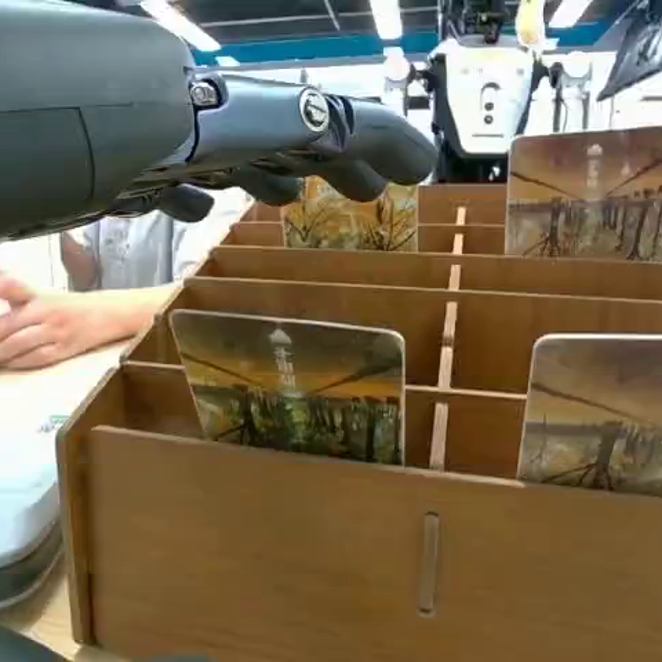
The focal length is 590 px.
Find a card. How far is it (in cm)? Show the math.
Location: (596, 179)
Endpoints: (594, 257), (599, 131)
Size in the image = √((599 - 594)² + (257 - 131)²) = 126 px
True size ≈ 4.0 cm
Depth = focal length × true size / size in the image = 590 × 4.0 / 126 = 18.7 cm
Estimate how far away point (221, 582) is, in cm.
14.7
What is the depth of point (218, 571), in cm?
14.7
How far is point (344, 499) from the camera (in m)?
0.133
